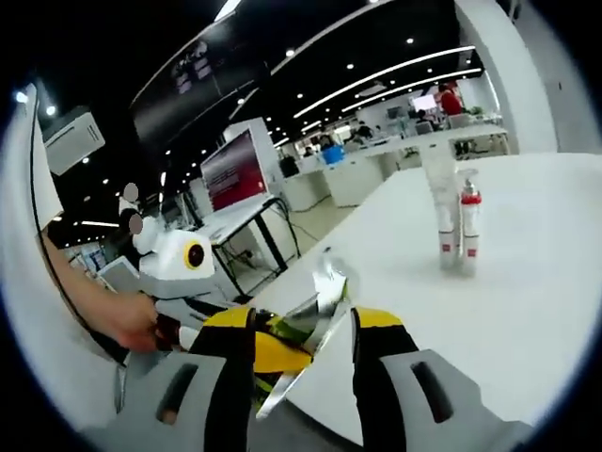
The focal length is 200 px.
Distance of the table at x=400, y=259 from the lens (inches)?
15.4 inches.

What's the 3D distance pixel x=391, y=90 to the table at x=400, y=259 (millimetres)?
5749 millimetres.

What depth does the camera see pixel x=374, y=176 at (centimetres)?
275.7 centimetres.

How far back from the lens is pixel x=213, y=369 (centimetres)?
5.1 centimetres.

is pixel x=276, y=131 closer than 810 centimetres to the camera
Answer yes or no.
Yes.

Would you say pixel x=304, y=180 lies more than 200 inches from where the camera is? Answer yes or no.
No.

